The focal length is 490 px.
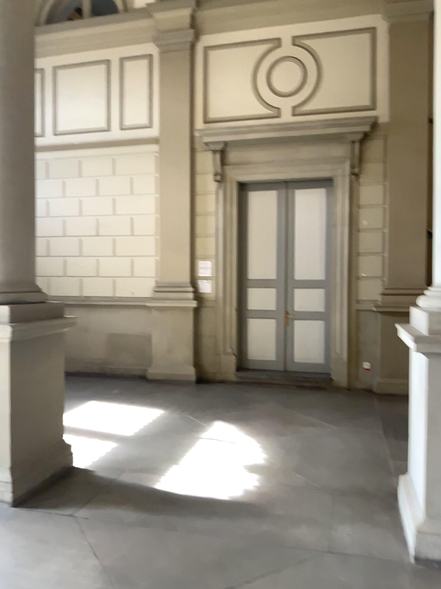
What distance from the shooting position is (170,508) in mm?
3506

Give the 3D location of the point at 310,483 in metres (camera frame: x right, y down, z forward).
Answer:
(0.73, 1.57, 3.96)

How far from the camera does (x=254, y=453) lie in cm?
461

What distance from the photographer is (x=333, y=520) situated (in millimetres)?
3357

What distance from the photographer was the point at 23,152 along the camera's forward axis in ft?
12.7

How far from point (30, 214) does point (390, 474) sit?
12.0ft

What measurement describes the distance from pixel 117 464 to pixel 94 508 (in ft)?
2.66

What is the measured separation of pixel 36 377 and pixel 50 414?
41cm

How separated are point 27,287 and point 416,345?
2.91m

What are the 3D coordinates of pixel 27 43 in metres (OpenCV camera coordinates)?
(-1.53, -1.95, 3.91)

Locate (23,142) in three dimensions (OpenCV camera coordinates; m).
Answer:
(-1.56, -1.15, 3.88)

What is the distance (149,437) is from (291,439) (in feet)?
4.73

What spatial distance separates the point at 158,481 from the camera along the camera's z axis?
4.00 metres

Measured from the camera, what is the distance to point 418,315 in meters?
2.81

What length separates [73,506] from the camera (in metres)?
3.54

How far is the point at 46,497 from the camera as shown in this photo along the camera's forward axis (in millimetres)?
3688

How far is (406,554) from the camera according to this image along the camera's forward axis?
2920 mm
